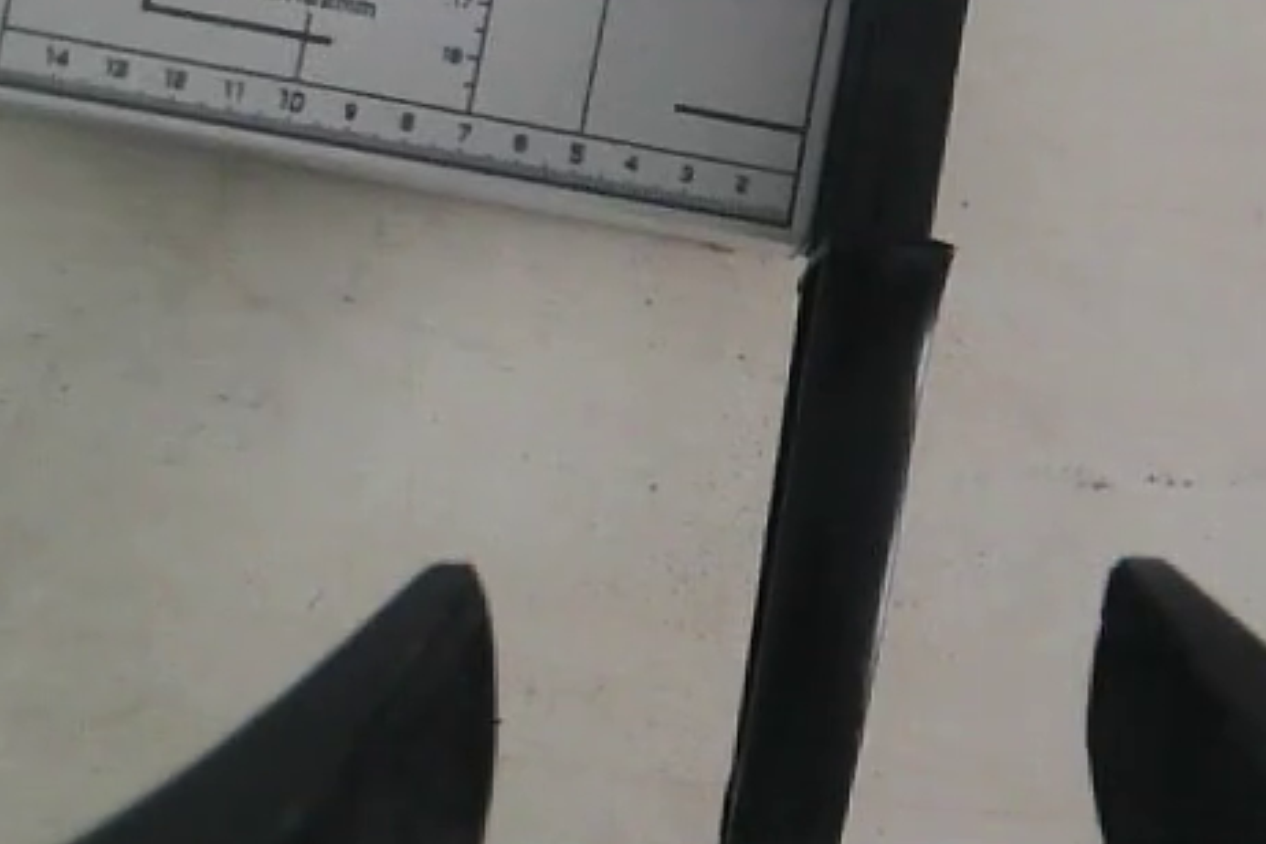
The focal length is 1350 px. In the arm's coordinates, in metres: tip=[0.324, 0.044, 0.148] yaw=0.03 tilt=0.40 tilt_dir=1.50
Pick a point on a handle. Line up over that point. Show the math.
Handle: at (834, 519)
Going straight down, the gripper lands at: (748, 482)
Error right in the image ≈ 0.010 m
Error up in the image ≈ 0.004 m
Image right, in the arm's axes = (cos(yaw), sin(yaw)) = (cos(0.03), sin(0.03)) = (1.000, 0.030)
Image up, in the arm's axes = (-sin(yaw), cos(yaw)) = (-0.030, 1.000)
Move = error right * image right + error up * image up = 0.010 * (1.000, 0.030) + 0.004 * (-0.030, 1.000) = (0.010, 0.004) m
New position = tip + move = (0.324, 0.044) + (0.010, 0.004) = (0.334, 0.048) m
Distance to move = sqrt(0.010^2 + 0.004^2) = 0.011 m
Already lined up (within 0.02 m)? 0.011 < 0.02, so yes
